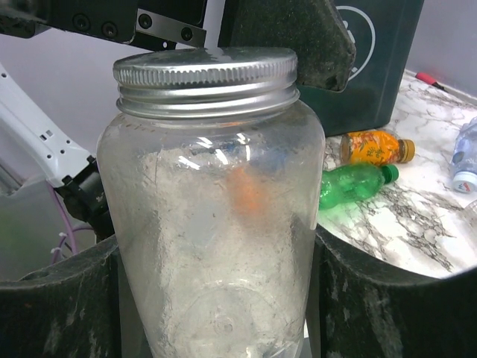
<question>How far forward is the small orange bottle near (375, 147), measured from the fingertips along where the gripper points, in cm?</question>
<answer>28.2 cm</answer>
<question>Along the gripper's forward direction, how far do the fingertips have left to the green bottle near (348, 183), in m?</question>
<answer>0.213 m</answer>
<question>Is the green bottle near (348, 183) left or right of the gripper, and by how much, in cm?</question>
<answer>17.7 cm right</answer>
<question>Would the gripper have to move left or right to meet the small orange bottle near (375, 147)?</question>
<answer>right</answer>
